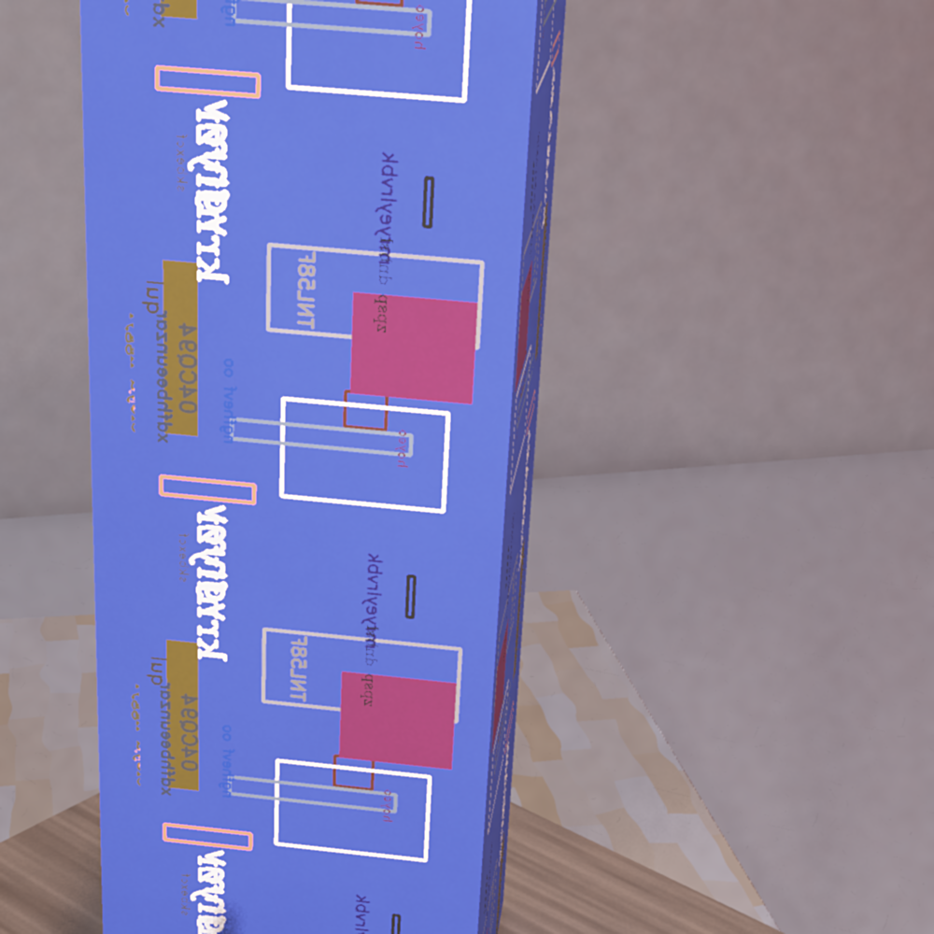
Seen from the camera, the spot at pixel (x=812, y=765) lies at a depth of 259.9 centimetres.
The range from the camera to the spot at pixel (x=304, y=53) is 29.5 centimetres.
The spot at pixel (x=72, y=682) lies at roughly 142.5 centimetres from the camera.
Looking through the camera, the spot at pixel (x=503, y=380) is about 31.1 centimetres away.
